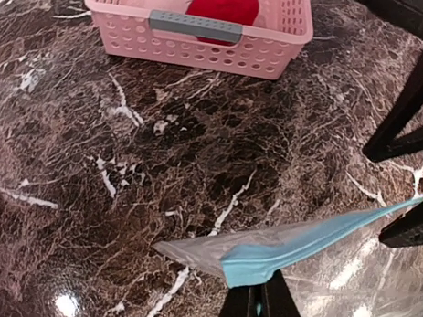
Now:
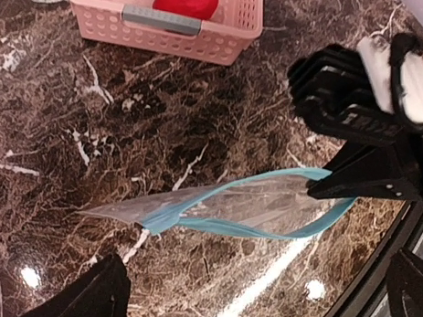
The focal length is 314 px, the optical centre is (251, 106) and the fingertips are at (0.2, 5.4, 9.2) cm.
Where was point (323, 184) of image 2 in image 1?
[405, 222]
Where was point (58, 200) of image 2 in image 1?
[78, 237]
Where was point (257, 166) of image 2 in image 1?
[313, 194]
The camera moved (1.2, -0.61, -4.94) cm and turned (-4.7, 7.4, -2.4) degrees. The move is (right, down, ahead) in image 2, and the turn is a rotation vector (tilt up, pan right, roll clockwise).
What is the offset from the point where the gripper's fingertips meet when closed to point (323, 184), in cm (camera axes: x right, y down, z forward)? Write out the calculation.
Same point in image 1: (405, 222)
Lens distortion: too large to triangulate
Depth: about 19.9 cm
Right of the camera: about 4.8 cm
Down from the camera: about 5.1 cm
From the fingertips = (right, down, depth) - fingertips = (4.8, 5.1, 19.9) - (0.2, 5.4, 9.2) = (4.6, -0.3, 10.7) cm
Between the fingers? no
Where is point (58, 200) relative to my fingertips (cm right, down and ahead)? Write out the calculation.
Same point in image 1: (78, 237)
Lens distortion: too large to triangulate
Depth: about 25.8 cm
Right of the camera: about -19.0 cm
Down from the camera: about 9.2 cm
From the fingertips = (right, down, depth) - fingertips = (-19.0, 9.2, 25.8) - (0.2, 5.4, 9.2) = (-19.2, 3.8, 16.6) cm
Between the fingers? no
